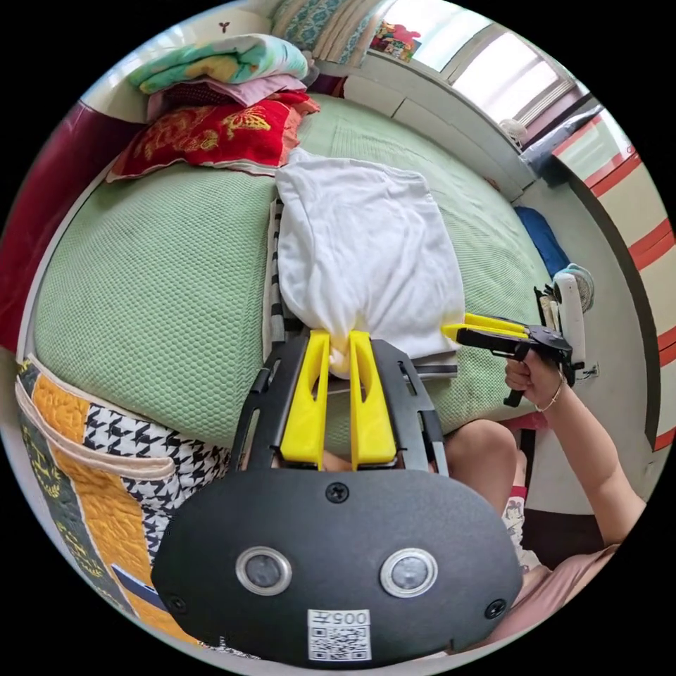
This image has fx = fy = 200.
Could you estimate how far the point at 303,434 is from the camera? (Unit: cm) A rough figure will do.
approx. 7cm
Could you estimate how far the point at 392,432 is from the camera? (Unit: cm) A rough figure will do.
approx. 7cm
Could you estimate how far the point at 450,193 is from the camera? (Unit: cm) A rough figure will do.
approx. 44cm
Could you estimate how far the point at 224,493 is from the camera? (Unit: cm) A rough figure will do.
approx. 4cm
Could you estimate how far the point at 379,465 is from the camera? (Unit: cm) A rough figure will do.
approx. 6cm
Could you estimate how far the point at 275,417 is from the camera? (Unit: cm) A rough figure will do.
approx. 7cm
